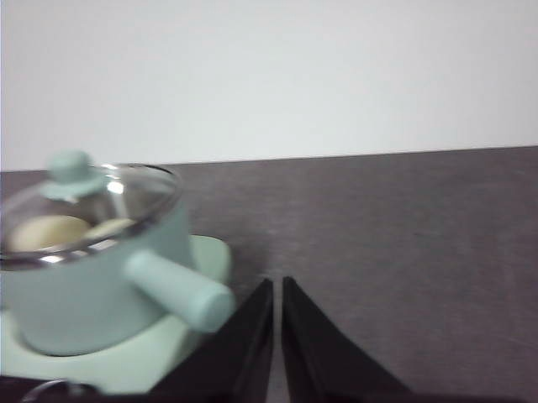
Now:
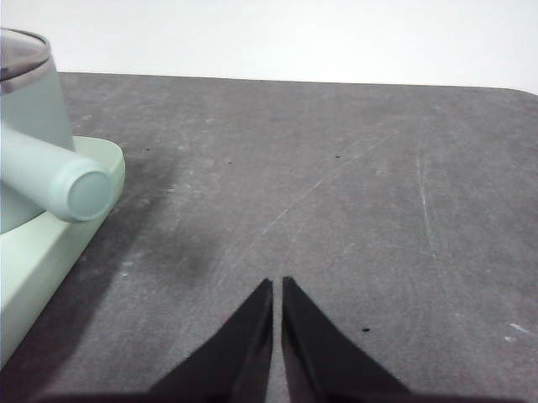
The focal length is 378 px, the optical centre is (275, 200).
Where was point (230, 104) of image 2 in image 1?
[311, 184]
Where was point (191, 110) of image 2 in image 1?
[277, 193]
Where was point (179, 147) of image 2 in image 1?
[269, 231]
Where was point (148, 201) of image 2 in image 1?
[246, 286]
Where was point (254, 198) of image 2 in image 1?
[338, 281]
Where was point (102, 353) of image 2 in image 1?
out of view
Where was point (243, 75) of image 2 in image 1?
[321, 154]
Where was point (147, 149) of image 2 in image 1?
[243, 234]
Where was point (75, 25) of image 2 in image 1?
[181, 127]
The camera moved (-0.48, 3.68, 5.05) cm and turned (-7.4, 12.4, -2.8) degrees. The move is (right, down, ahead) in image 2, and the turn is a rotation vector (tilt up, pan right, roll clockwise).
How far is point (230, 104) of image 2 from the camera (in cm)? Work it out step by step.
Match in image 1: (311, 184)
Lens distortion: small
Corrected for the turn = (311, 184) rotated by (7.4, -12.4, 2.8) degrees = (231, 134)
Shift in y = 134 - 104 = 30 px
Pixels from centre = 134 - 200 = -66 px
Depth = (focal length * move down - pixels from centre * move ahead) / shift = (378 * 3.68 - (-66) * 5.05) / 30 = (1391.04 - (-333.3)) / 30 = 1724.34 / 30 = 57.5 cm
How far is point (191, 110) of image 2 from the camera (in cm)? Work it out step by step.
Match in image 1: (277, 193)
Lens distortion: small
Corrected for the turn = (277, 193) rotated by (7.4, -12.4, 2.8) degrees = (195, 141)
Shift in y = 141 - 110 = 31 px
Pixels from centre = 141 - 200 = -59 px
Depth = (focal length * move down - pixels from centre * move ahead) / shift = (378 * 3.68 - (-59) * 5.05) / 31 = (1391.04 - (-297.95)) / 31 = 1688.99 / 31 = 54.5 cm
